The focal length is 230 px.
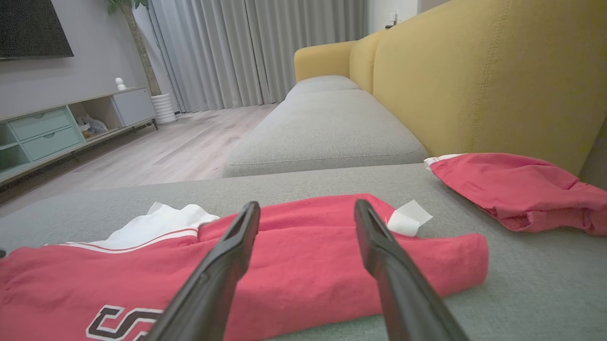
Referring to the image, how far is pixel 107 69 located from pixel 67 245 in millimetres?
3260

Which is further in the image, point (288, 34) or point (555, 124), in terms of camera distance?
point (288, 34)

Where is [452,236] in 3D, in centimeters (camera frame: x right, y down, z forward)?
(14.9, 4.7, 23.2)

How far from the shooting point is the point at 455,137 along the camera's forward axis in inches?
21.28

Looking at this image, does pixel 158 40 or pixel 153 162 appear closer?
pixel 153 162

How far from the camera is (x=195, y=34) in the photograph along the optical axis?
10.462 feet

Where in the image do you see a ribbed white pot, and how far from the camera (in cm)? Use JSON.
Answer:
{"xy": [163, 108], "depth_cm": 294.9}

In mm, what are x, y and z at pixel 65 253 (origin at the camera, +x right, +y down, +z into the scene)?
(-225, 61, 210)

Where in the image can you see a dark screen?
(28, 26)

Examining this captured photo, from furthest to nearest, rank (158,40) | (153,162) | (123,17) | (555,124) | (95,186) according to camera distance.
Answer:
(158,40) > (123,17) > (153,162) > (95,186) > (555,124)

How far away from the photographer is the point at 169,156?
5.992 feet

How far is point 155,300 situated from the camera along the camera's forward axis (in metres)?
0.161

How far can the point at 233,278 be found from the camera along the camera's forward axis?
7.8 centimetres

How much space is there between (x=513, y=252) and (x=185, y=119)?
362.2 centimetres

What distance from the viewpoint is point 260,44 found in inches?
125.66

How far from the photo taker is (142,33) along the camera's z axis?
2.955 meters

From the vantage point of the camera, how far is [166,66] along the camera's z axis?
339.6 centimetres

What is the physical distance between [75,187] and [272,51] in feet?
9.156

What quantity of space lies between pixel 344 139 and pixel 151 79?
10.710 ft
